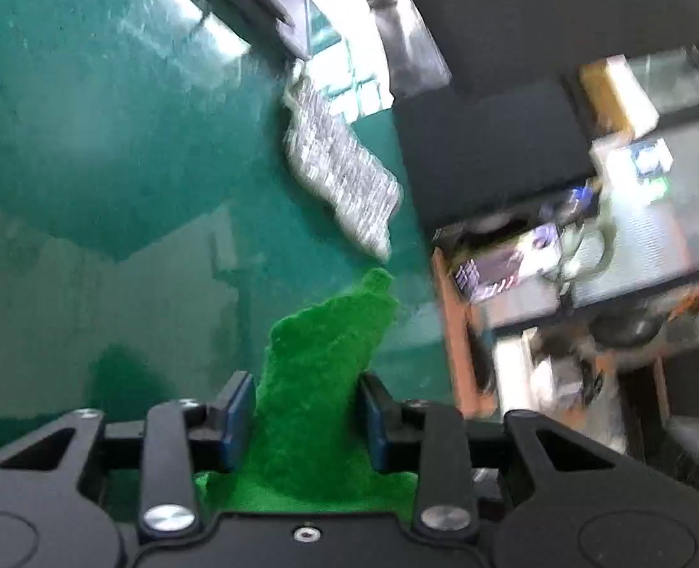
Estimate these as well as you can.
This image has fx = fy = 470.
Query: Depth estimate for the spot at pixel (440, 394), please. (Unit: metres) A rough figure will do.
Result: 0.48 metres
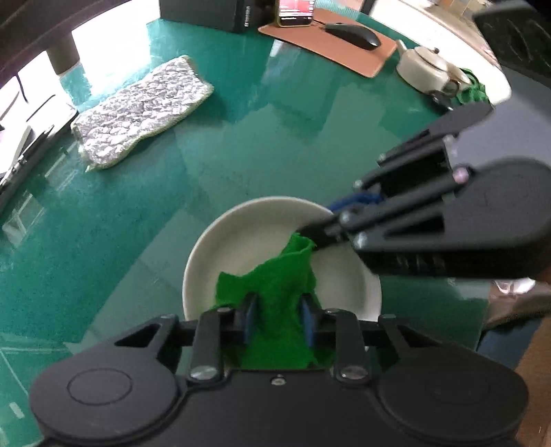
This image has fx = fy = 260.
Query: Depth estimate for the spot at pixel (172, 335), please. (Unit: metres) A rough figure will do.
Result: 0.09 metres
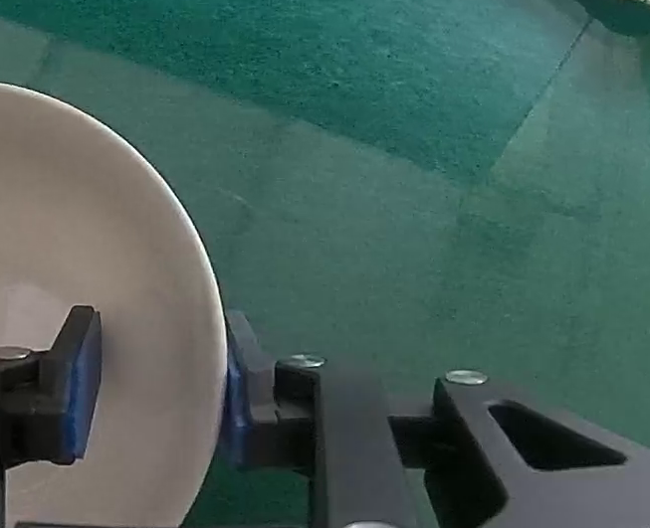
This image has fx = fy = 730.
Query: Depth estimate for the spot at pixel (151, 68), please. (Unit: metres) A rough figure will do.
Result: 0.21 metres
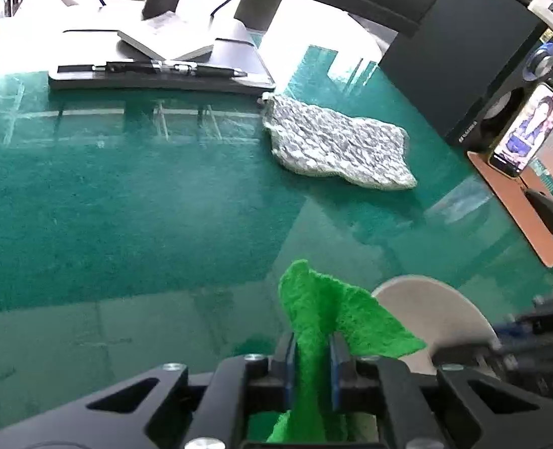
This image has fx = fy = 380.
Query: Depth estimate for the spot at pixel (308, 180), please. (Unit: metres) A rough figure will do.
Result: 0.32 metres
